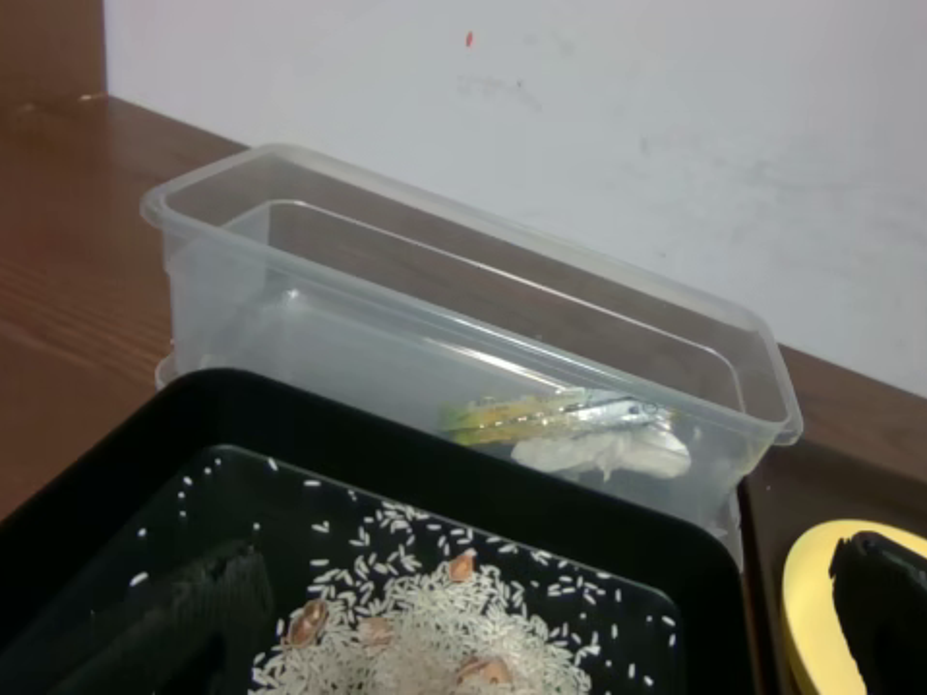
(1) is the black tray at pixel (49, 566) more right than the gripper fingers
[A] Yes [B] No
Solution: B
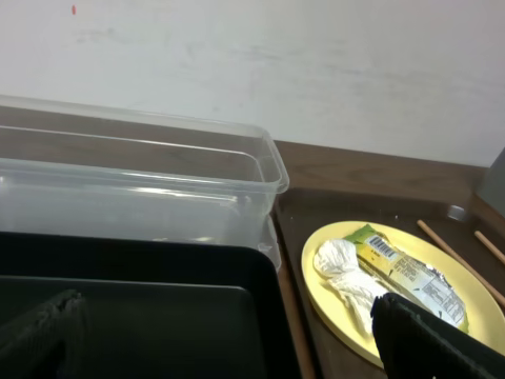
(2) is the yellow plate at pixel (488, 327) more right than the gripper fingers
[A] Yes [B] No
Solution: A
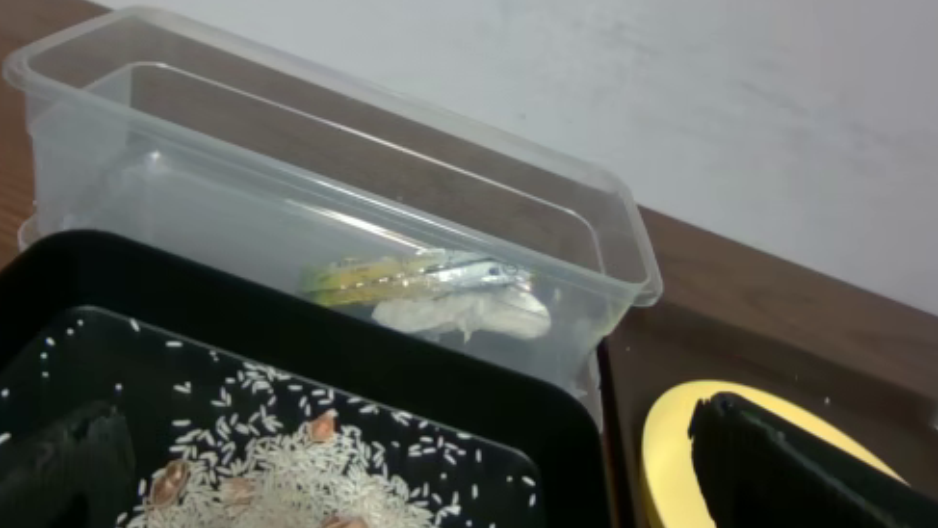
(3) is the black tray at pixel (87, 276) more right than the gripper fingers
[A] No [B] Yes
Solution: A
